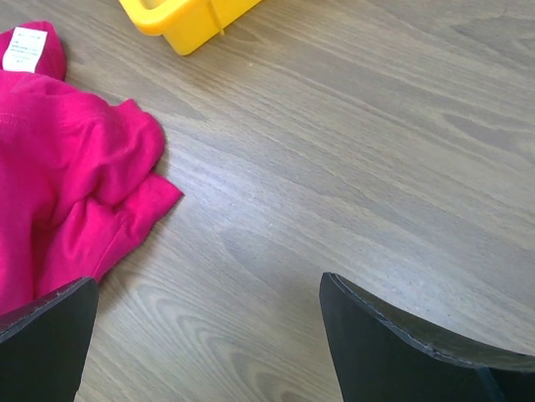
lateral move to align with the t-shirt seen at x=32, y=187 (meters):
left 0.122
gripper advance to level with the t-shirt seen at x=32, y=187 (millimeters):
113
